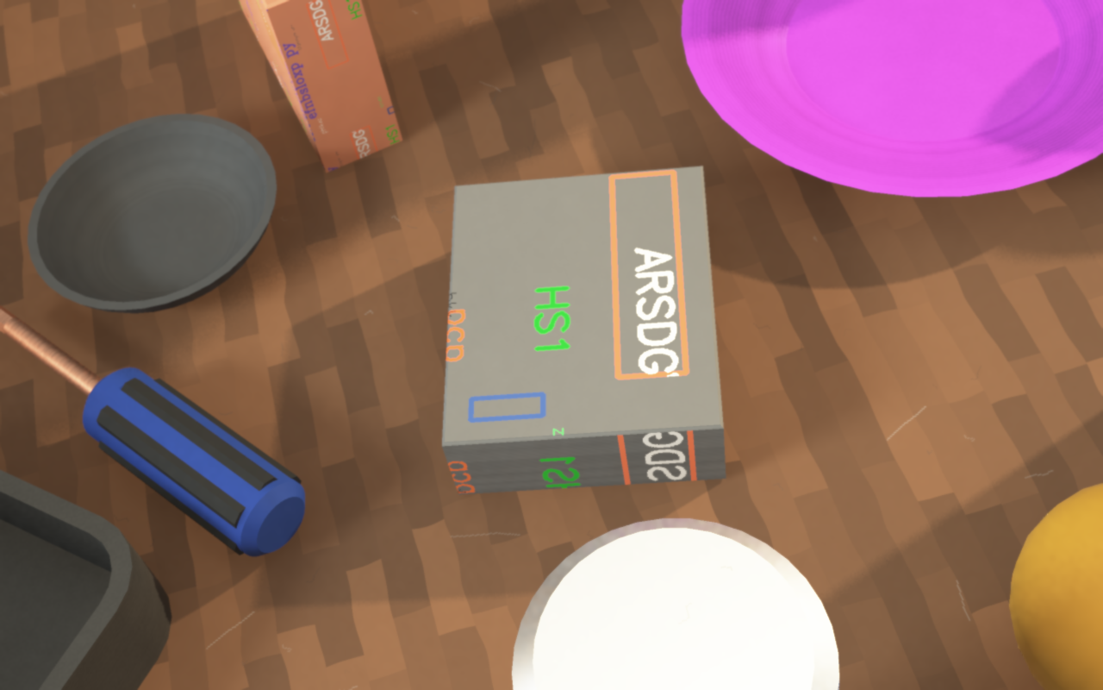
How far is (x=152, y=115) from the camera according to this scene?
0.514 metres

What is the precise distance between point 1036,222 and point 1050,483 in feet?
0.294

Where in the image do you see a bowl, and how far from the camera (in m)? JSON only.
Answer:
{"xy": [152, 213], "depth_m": 0.482}

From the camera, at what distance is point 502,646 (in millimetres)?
384

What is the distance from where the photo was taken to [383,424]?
0.428 metres

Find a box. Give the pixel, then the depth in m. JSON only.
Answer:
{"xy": [582, 334], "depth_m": 0.404}

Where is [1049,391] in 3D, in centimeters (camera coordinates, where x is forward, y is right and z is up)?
(40.8, 13.8, -1.3)

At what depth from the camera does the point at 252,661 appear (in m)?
0.390

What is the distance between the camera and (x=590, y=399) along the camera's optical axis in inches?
15.39

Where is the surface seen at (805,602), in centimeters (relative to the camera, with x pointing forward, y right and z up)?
(23.8, 4.1, -4.2)

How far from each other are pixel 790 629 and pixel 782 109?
26.2 centimetres

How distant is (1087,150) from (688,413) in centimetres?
15.1

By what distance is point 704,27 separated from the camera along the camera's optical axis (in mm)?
483

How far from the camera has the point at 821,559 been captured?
1.270 ft

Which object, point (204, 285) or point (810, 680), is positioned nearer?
point (810, 680)

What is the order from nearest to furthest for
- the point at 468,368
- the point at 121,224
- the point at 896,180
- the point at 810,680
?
the point at 810,680 < the point at 468,368 < the point at 896,180 < the point at 121,224

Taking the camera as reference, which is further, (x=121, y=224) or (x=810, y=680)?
(x=121, y=224)

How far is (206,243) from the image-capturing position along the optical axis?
47.1 cm

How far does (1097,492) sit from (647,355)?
0.394ft
